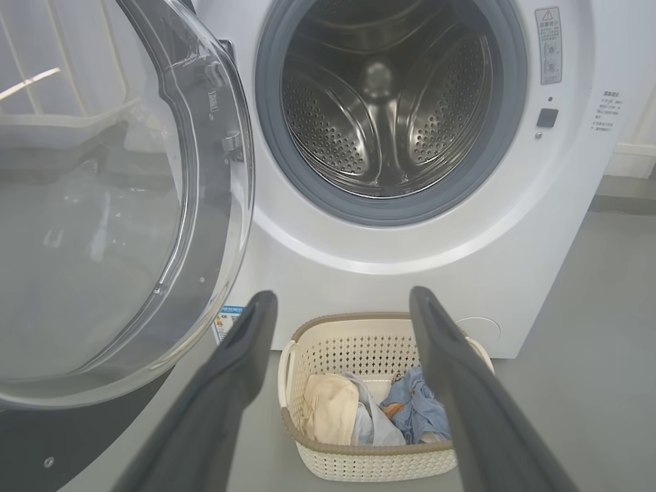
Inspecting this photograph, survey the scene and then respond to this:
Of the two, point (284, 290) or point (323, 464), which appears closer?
point (323, 464)

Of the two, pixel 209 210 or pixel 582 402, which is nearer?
pixel 209 210

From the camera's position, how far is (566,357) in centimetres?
63.9

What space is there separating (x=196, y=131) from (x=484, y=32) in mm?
328

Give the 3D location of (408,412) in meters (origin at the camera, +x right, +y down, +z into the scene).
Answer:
(0.119, 0.249, 0.501)

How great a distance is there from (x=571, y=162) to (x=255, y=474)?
602mm

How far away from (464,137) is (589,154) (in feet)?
0.512

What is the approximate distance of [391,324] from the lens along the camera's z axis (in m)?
0.570

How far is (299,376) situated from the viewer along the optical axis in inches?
20.62

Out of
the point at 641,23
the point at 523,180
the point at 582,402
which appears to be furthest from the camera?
the point at 582,402

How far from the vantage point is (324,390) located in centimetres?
51.1

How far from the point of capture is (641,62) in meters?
0.337

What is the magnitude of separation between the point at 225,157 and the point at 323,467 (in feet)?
1.227

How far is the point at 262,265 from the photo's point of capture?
532 millimetres

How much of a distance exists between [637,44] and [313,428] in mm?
609

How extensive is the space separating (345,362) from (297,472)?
0.177 metres

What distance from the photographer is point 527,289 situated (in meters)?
0.523

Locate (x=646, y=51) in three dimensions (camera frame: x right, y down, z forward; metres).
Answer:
(0.352, -0.216, 0.331)

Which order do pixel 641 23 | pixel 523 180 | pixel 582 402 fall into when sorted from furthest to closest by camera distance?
pixel 582 402, pixel 523 180, pixel 641 23

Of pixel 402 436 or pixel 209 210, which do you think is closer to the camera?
pixel 209 210

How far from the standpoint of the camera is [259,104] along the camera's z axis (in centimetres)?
41.3

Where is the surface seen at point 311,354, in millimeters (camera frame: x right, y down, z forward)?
(-27, 179, 562)

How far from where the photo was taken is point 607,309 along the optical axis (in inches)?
29.71
